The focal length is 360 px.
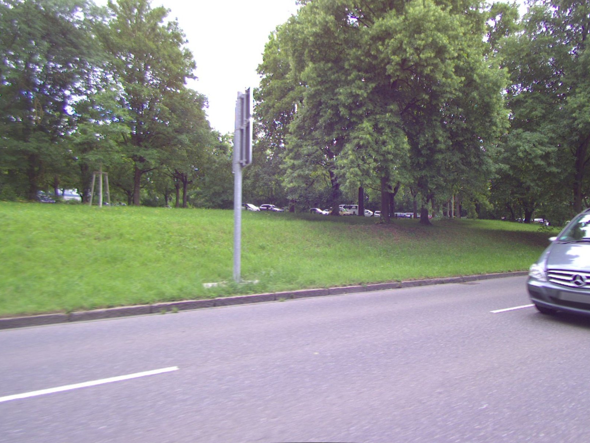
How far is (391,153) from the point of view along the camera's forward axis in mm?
13628

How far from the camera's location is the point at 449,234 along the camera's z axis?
18109 millimetres

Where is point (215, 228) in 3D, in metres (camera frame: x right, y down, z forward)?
(-2.81, 0.24, 13.10)

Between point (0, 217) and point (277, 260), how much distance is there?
25.8 ft

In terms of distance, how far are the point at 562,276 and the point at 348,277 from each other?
4614 mm

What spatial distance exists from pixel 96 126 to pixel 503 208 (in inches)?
1692

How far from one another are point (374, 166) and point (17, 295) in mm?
11663

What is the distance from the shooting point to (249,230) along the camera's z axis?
44.2ft

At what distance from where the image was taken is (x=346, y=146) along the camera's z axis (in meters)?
14.2

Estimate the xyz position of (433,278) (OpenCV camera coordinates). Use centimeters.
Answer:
(405, 161, 1035)

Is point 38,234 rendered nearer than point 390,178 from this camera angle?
Yes

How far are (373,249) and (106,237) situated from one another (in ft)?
29.0

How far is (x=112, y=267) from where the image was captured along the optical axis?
8979 mm

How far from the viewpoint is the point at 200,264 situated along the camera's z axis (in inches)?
390

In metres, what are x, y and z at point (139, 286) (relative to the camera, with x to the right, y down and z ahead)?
(-3.16, 1.27, 7.62)

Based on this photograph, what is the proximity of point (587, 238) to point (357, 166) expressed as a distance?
8.33 m

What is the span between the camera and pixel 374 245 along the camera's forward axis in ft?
46.6

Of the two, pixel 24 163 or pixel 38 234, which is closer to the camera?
pixel 38 234

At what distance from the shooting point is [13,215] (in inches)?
435

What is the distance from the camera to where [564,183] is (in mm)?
19033

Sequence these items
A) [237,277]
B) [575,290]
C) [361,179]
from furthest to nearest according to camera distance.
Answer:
[361,179], [237,277], [575,290]

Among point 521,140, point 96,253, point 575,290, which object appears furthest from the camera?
point 521,140

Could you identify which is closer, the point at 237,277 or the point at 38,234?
the point at 237,277
